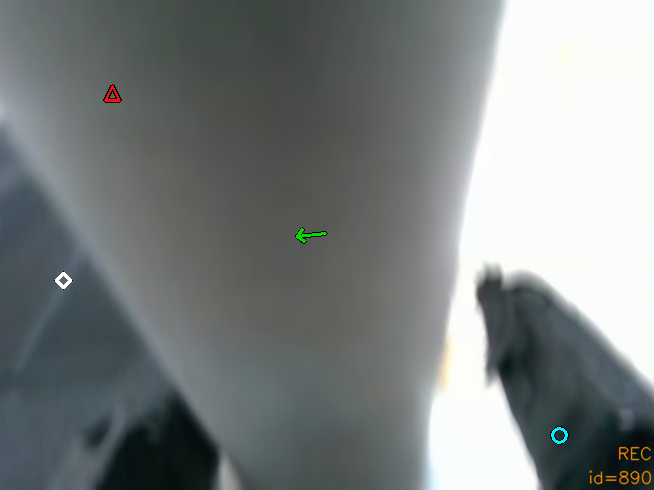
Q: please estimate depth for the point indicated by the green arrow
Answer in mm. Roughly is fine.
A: About 46 millimetres.
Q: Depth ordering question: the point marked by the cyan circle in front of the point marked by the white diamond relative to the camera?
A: Yes.
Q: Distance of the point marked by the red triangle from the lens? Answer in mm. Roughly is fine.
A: About 38 millimetres.
